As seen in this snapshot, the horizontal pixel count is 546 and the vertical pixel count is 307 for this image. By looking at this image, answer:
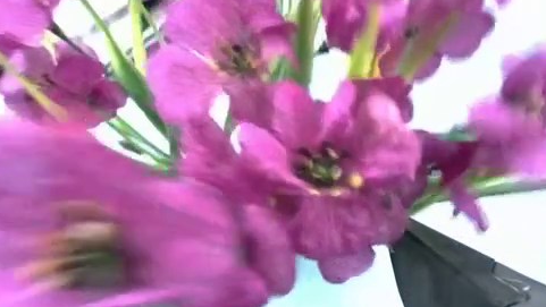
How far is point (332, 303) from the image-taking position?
32.3cm

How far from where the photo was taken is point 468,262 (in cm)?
7.2

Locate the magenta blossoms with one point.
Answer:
(265,255)

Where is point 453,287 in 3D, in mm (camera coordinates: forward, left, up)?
(68, -35, -26)

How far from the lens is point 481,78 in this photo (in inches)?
15.97

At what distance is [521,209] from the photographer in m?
0.341

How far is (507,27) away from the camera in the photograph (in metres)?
0.432

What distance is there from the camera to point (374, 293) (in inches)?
12.69

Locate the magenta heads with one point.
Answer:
(320, 163)

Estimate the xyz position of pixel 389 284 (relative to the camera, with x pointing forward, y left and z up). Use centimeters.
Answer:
(32.4, -10.6, -11.9)

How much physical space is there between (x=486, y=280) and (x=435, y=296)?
14mm

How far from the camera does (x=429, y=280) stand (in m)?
0.078

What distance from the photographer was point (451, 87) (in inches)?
15.92
